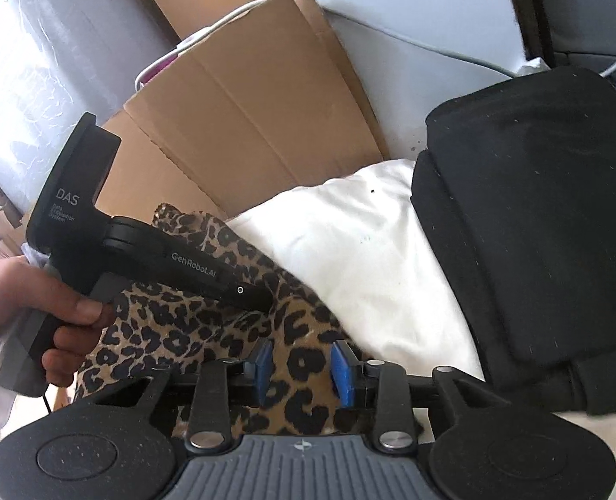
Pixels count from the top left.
Operator: I wonder if pixel (298, 9) is further away from the camera than pixel (425, 316). (Y/N)
Robot: Y
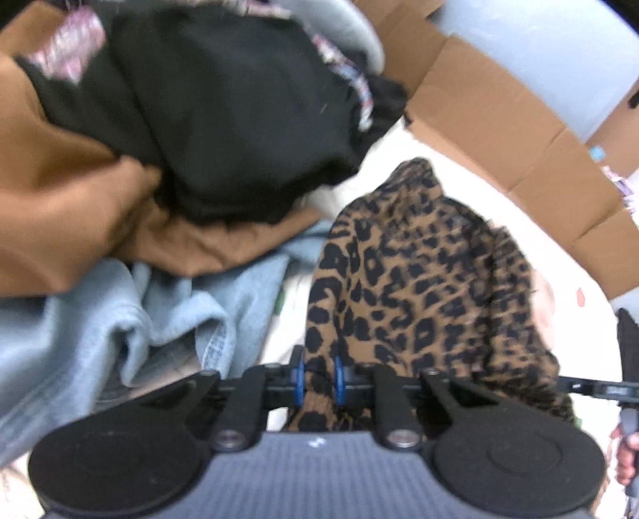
Operator: I wonder if pixel (110, 282) is further away from the camera than pixel (313, 117). (Y/N)
Robot: N
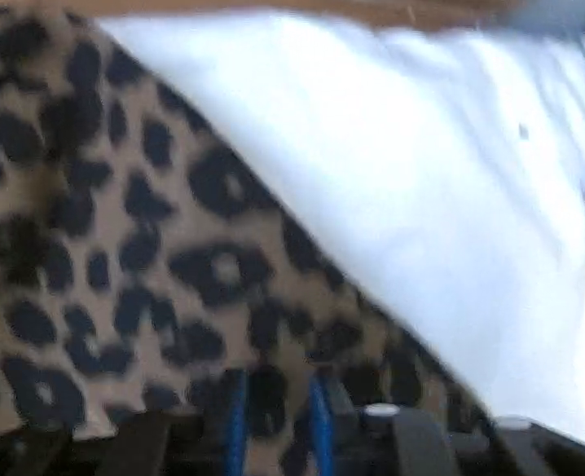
Operator: I wonder if pixel (65, 235) is further away from the camera than pixel (584, 102). (Y/N)
Robot: N
